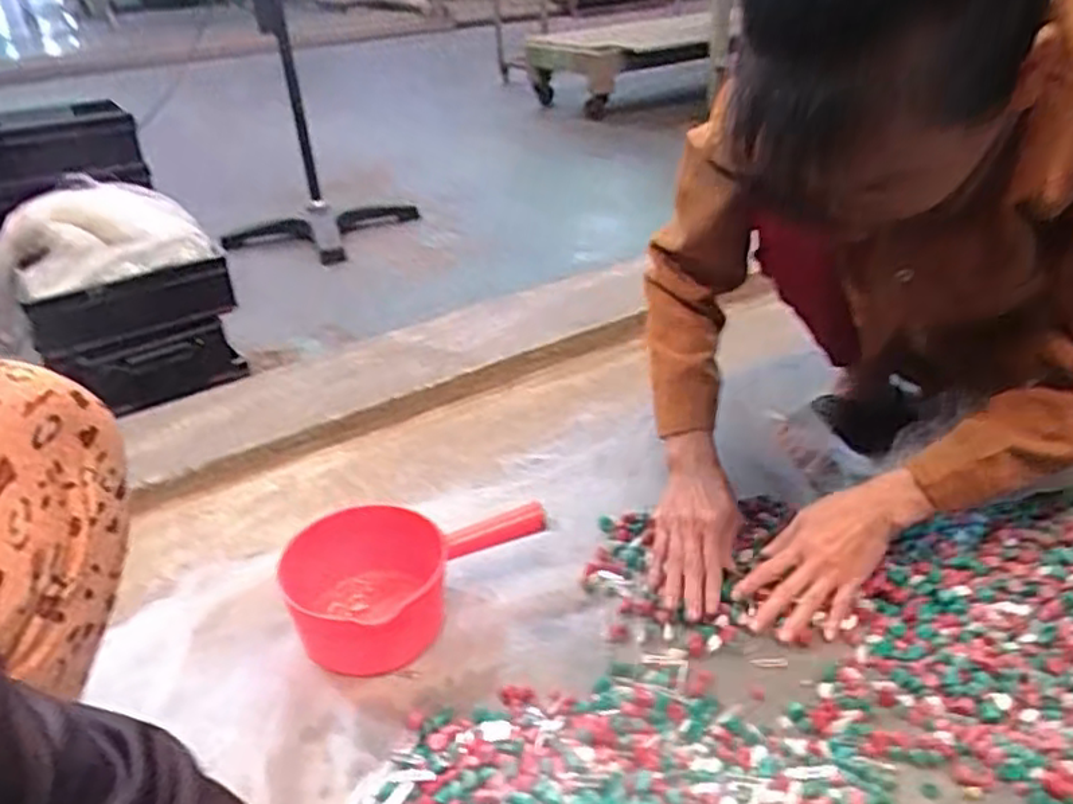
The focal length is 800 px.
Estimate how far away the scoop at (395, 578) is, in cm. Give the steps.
Opposite edges: (298, 533), (542, 531)
Real size ≈ 23.2 cm
Apparent size = √((542 − 298)² + (533 − 531)²) = 244 px
Distance = focal length × real size ÷ apparent size = 800 × 23.2 ÷ 244 = 76.1 cm
